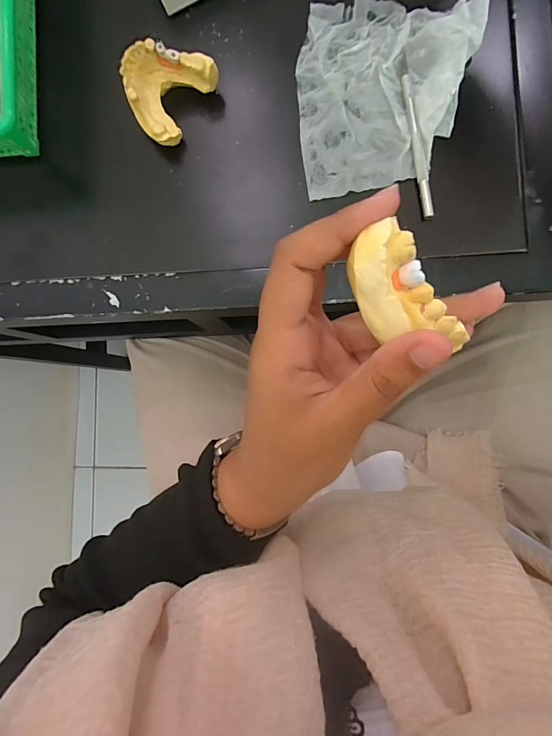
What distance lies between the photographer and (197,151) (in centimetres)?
32.1

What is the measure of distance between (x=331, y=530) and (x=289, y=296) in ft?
0.504

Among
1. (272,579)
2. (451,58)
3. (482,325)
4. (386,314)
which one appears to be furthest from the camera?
(482,325)

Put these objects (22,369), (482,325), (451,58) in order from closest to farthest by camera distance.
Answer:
(451,58), (482,325), (22,369)

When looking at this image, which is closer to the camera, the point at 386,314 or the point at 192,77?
the point at 386,314

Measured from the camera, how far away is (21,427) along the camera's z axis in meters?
0.853

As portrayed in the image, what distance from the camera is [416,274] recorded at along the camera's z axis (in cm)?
13.3

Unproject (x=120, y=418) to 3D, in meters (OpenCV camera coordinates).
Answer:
(-0.433, 0.141, 1.064)

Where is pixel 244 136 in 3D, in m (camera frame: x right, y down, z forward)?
(-0.027, -0.193, 0.318)

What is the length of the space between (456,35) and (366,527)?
1.181 ft

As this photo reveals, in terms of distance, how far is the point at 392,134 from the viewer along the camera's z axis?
303mm

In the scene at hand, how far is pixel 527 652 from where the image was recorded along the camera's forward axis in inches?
5.59

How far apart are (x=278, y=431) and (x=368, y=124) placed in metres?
0.278

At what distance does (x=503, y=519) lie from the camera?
13.93 inches

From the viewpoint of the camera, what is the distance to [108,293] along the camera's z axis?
1.032 ft

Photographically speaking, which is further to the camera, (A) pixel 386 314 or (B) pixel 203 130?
(B) pixel 203 130

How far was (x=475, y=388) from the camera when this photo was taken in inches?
16.10

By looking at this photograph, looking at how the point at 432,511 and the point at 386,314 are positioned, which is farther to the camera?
the point at 432,511

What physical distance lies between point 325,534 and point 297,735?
10.2 centimetres

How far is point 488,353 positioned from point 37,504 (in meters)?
0.979

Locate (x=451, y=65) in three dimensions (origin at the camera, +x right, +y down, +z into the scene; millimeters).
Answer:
(135, -234, 294)

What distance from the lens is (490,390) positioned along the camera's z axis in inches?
15.76
